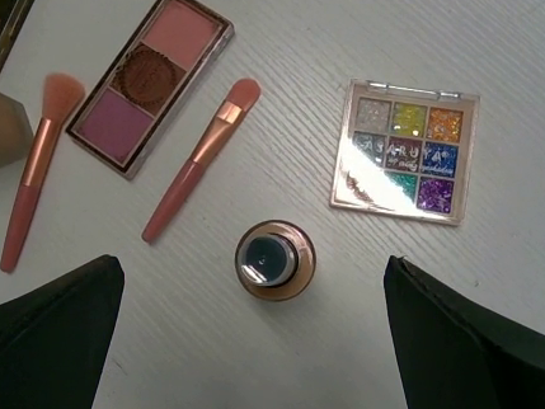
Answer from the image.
Operator: What's the depth of the multicolour palette at (405, 150) in this frame, in cm? Format: JSON
Robot: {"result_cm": 27.1}
Operator: depth of pixel (114, 89)
Give it in cm. Format: JSON
Robot: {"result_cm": 28.6}
Operator: Tell me the distance between the camera and pixel (269, 169). Give it in cm. Format: JSON
Robot: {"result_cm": 27.8}
Operator: Tell me the distance from the viewpoint to pixel (499, 40). Give it in cm. Format: JSON
Robot: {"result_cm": 27.5}
Operator: How far is pixel (334, 273) from the multicolour palette at (405, 150), in cm? Format: JSON
Robot: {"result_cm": 7.7}
